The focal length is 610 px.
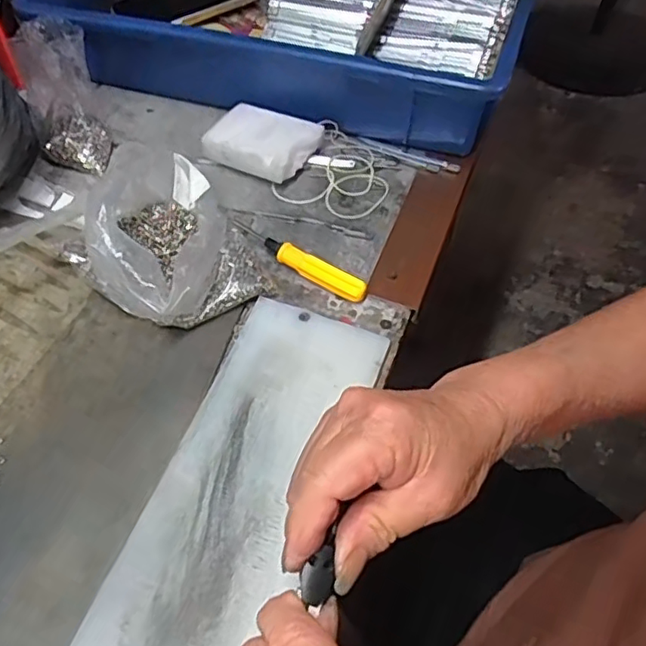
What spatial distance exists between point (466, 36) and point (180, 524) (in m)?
0.44

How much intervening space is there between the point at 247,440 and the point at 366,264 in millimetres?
160

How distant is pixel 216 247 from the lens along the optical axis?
0.42 m

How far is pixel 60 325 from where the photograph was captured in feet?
1.31

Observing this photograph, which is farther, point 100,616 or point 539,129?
point 539,129

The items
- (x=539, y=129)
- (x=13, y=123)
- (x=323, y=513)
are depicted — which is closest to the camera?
(x=323, y=513)

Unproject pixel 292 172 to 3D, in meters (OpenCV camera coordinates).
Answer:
(-0.025, -0.119, 0.479)

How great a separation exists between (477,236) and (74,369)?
1236 mm

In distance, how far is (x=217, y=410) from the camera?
358 mm

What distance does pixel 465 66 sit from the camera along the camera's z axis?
0.49 metres

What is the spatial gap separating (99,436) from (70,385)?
0.04 metres

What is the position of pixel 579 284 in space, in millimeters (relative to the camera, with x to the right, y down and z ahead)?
(513, -77, 1238)

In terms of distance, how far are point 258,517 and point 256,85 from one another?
353 millimetres

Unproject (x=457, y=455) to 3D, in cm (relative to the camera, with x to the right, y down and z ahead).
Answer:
(5.5, 5.5, 25.3)

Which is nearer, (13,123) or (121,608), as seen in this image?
(121,608)

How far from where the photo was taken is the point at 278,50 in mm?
464

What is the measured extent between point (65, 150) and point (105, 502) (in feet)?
0.97

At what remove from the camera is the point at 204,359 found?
0.39 m

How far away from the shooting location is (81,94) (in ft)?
1.58

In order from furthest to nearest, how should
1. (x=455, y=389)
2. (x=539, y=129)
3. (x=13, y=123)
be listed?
(x=539, y=129)
(x=13, y=123)
(x=455, y=389)

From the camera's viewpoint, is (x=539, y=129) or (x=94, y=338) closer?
(x=94, y=338)

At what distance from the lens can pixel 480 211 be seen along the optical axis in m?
1.44

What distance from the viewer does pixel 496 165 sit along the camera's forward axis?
1.38 meters
